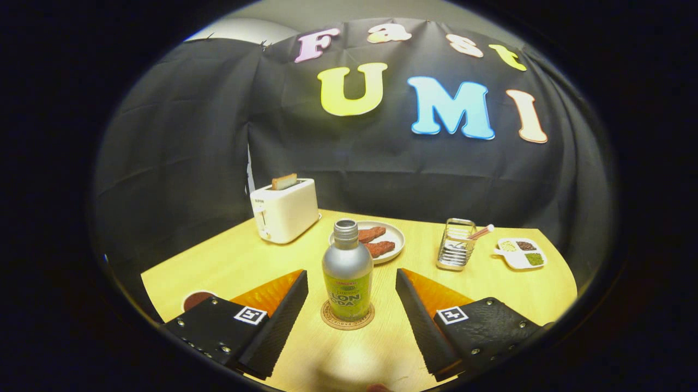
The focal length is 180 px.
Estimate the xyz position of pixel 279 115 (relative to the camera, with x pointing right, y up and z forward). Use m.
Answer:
(-0.398, 0.548, 0.804)

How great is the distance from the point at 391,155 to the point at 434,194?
23.8 cm

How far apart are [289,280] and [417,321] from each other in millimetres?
96

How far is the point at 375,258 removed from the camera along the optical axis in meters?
0.380

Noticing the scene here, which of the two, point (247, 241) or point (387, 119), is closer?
point (247, 241)

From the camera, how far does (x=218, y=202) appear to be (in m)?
0.810

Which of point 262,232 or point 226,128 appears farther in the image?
point 226,128

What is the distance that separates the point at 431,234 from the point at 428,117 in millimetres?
476

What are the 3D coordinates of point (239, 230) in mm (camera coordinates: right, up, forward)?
(-437, -119, 585)

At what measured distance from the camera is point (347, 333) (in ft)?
0.671

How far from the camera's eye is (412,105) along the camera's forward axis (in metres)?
0.553

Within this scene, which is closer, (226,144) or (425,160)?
(425,160)

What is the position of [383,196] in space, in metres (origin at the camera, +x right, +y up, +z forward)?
(0.121, 0.033, 0.713)

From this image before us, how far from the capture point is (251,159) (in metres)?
0.977

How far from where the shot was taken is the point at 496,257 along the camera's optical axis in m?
0.321

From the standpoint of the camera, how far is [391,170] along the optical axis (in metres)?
0.667

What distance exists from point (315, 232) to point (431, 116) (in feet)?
2.046

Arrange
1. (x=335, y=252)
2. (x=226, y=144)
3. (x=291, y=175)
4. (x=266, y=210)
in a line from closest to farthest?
(x=335, y=252) → (x=266, y=210) → (x=291, y=175) → (x=226, y=144)

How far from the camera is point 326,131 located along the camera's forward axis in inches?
28.75

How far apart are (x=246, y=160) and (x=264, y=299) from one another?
112.2 cm

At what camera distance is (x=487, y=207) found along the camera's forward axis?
1.777ft

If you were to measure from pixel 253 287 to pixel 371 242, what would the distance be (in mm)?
322

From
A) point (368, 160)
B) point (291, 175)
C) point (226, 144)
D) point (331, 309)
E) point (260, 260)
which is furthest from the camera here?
point (226, 144)
